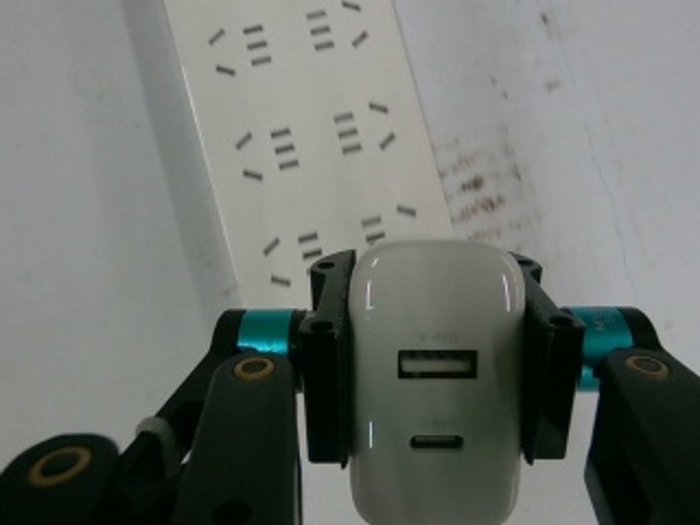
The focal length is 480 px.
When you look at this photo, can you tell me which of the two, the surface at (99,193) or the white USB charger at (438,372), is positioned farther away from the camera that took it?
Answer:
the surface at (99,193)
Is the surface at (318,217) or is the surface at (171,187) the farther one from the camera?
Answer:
the surface at (171,187)
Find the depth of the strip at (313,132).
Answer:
approx. 18.5 centimetres
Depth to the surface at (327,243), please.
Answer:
approx. 18.4 centimetres
